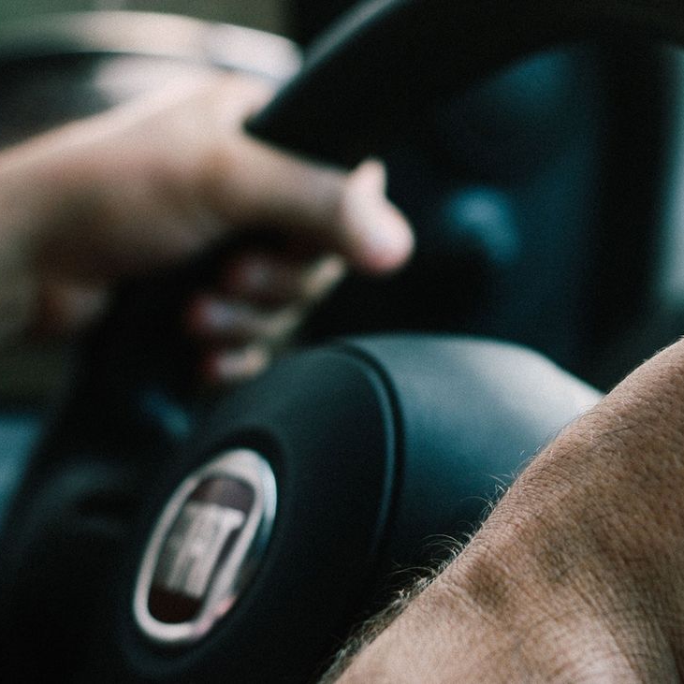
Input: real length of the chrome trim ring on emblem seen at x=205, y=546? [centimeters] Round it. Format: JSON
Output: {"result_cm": 6}
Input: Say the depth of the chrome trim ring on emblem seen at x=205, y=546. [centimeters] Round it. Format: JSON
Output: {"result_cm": 42}
